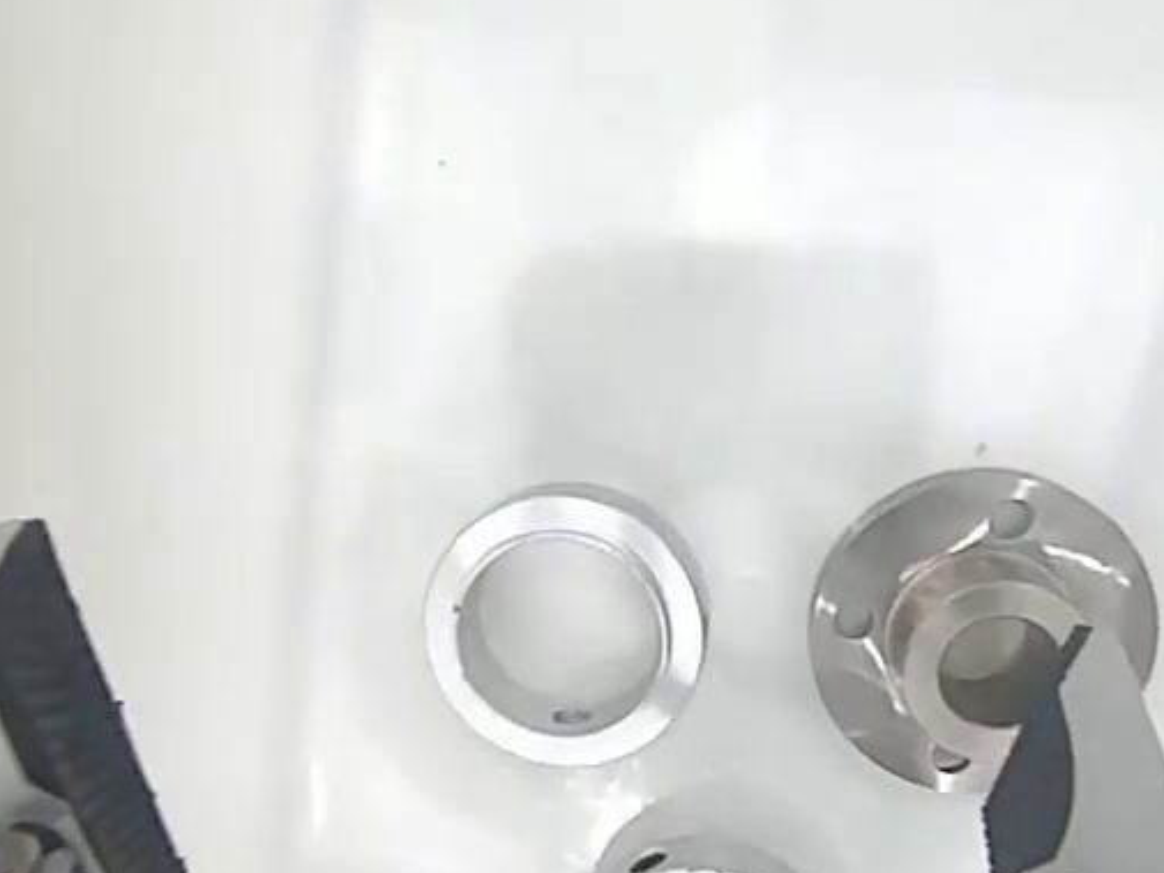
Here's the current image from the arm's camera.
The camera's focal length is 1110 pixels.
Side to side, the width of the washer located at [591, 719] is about 5.0 centimetres.
